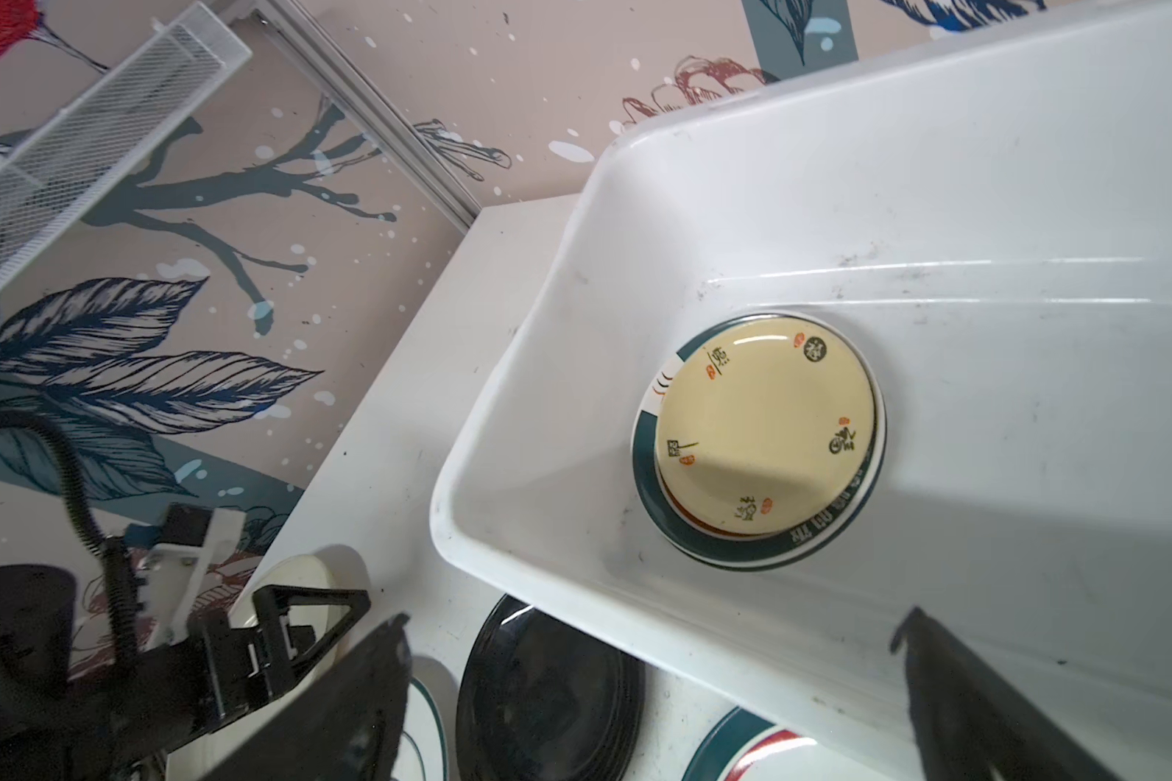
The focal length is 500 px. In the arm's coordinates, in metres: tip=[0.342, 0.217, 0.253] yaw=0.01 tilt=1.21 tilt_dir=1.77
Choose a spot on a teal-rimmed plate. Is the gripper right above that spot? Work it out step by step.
Teal-rimmed plate: at (732, 552)
Going straight down, the gripper lands at: (783, 703)
Gap right in the image ≈ -0.050 m
Gap up in the image ≈ 0.090 m
Image right, in the arm's axes = (cos(yaw), sin(yaw)) = (cos(0.01), sin(0.01)) = (1.000, 0.010)
Image up, in the arm's axes = (-sin(yaw), cos(yaw)) = (-0.010, 1.000)
Move = gap right × image right + gap up × image up = -0.050 × (1.000, 0.010) + 0.090 × (-0.010, 1.000) = (-0.051, 0.089) m
Goal = tip + move = (0.342, 0.217) + (-0.051, 0.089) = (0.291, 0.306) m
Distance to move = √((-0.051)² + 0.089²) = 0.103 m
Lined up (within 0.02 m)? 0.103 ≥ 0.02, so no
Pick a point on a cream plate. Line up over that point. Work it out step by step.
Cream plate: at (766, 423)
Going straight down, the gripper lands at: (783, 703)
Gap right in the image ≈ -0.017 m
Gap up in the image ≈ 0.171 m
Image right, in the arm's axes = (cos(yaw), sin(yaw)) = (cos(0.01), sin(0.01)) = (1.000, 0.010)
Image up, in the arm's axes = (-sin(yaw), cos(yaw)) = (-0.010, 1.000)
Move = gap right × image right + gap up × image up = -0.017 × (1.000, 0.010) + 0.171 × (-0.010, 1.000) = (-0.019, 0.171) m
Goal = tip + move = (0.342, 0.217) + (-0.019, 0.171) = (0.323, 0.388) m
Distance to move = √((-0.019)² + 0.171²) = 0.172 m
Lined up already (within 0.02 m)? 0.172 ≥ 0.02, so no
